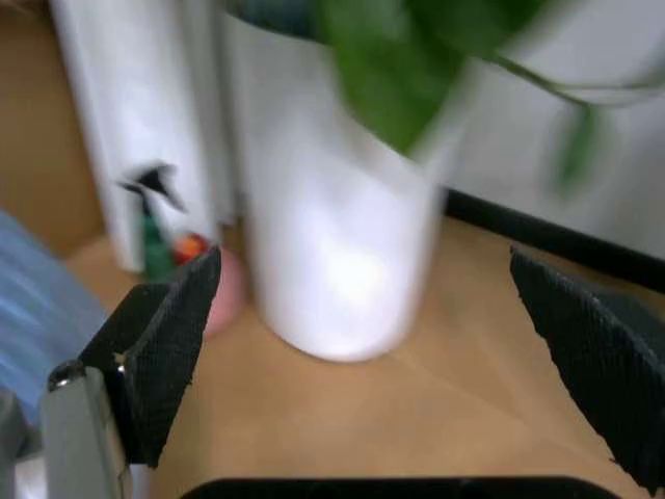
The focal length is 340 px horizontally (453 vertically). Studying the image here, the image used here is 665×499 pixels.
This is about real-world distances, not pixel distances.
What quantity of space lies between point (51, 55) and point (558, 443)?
1.045 meters

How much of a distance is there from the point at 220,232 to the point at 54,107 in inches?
14.42

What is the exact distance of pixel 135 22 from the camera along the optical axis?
0.549m

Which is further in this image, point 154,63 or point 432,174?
point 154,63

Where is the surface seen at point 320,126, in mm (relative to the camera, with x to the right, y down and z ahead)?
(-11, -116, 414)

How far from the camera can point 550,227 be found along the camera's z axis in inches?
32.54

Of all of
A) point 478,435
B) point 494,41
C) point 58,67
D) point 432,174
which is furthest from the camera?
point 58,67

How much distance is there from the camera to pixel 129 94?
0.592 meters

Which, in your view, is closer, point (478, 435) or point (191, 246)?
point (478, 435)

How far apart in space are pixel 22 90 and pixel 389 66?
2.287 feet

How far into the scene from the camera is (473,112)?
0.819 meters

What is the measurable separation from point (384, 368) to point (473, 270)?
1.067ft

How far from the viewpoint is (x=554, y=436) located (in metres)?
0.547

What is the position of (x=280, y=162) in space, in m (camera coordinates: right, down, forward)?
(-0.071, -0.095, 0.476)

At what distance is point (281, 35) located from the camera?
15.33 inches

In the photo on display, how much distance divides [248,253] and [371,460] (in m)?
0.438

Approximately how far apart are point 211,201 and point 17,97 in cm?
36.0

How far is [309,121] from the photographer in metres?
0.419

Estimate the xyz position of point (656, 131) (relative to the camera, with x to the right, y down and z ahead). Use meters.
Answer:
(0.665, -0.183, 0.674)

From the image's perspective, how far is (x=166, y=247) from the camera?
61.6cm

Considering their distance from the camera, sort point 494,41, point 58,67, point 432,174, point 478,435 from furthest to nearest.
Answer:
point 58,67 > point 478,435 > point 432,174 > point 494,41

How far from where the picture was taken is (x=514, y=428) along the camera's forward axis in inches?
21.76

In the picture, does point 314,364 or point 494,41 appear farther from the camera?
point 314,364
